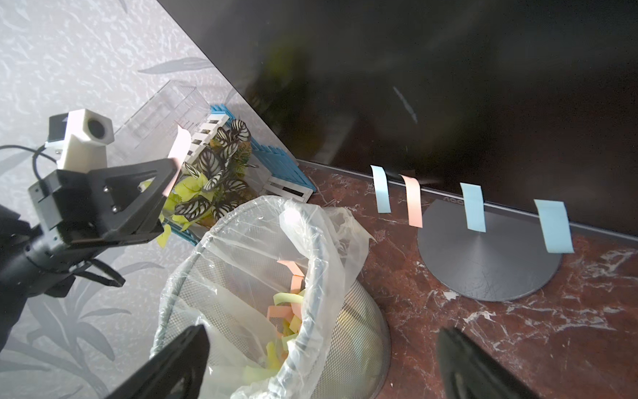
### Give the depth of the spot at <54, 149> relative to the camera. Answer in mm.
259 mm

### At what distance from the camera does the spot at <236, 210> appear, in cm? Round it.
35 cm

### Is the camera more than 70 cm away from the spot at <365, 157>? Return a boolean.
False

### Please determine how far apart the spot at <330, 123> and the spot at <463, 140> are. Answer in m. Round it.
0.16 m

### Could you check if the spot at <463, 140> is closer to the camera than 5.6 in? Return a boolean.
False

